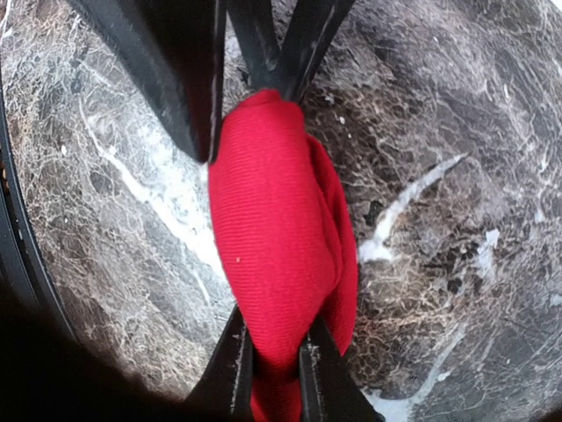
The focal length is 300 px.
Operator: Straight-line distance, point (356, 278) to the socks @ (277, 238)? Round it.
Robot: 4 cm.
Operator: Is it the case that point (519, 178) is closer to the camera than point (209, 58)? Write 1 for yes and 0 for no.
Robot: 0
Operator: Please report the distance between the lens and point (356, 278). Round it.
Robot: 9 cm.
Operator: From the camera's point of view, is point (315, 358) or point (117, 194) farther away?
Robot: Point (117, 194).
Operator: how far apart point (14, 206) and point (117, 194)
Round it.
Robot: 8 cm.
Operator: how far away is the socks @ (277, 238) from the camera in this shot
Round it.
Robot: 7 cm.
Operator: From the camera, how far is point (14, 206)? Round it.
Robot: 13 cm.
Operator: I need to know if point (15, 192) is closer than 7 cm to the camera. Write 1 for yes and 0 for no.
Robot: 0
